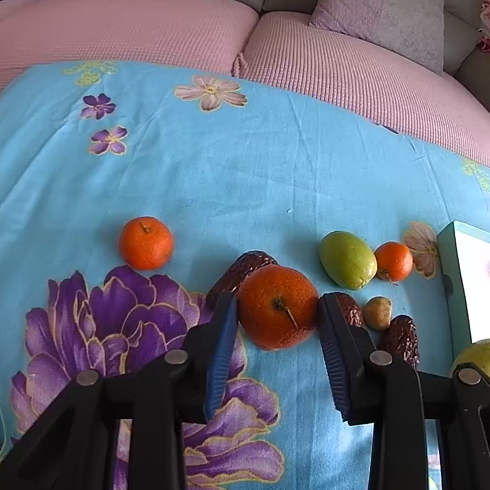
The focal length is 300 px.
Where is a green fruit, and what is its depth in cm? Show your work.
Pixel: (346, 256)
Endpoints: (324, 236), (368, 280)
Size in pixels = √((368 − 324)² + (280 − 236)²) = 62 px
Actual size ≈ 5.0 cm
Distance = focal length × actual size ÷ size in pixels = 300 × 5.0 ÷ 62 = 24.2 cm
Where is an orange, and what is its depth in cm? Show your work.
Pixel: (278, 300)
Endpoints: (275, 264), (281, 348)
Size in pixels = √((281 − 275)² + (348 − 264)²) = 84 px
Actual size ≈ 3.7 cm
Distance = focal length × actual size ÷ size in pixels = 300 × 3.7 ÷ 84 = 13.2 cm
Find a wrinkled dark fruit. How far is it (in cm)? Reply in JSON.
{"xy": [400, 339], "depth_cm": 19.5}
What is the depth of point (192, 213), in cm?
24.0
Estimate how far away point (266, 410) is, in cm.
16.8
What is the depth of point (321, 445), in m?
0.160
